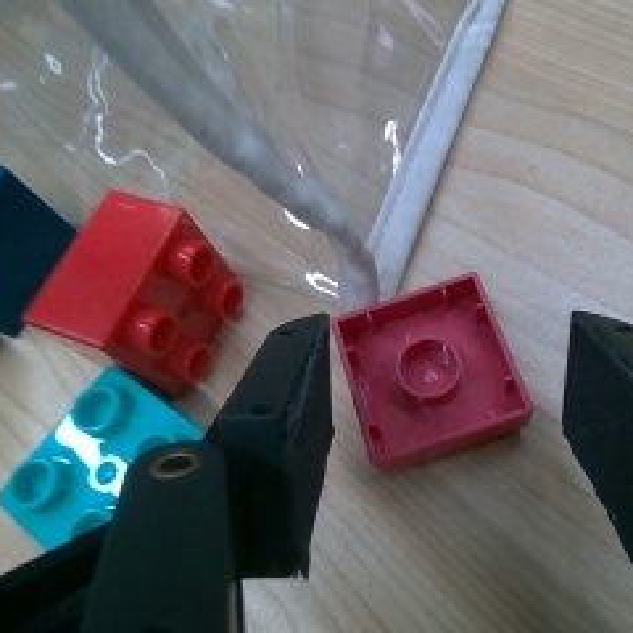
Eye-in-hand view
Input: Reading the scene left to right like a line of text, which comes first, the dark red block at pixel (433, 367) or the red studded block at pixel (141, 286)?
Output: the red studded block
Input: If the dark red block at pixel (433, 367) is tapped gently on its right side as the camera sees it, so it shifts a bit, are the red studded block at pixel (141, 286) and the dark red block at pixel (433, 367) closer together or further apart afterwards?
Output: closer together
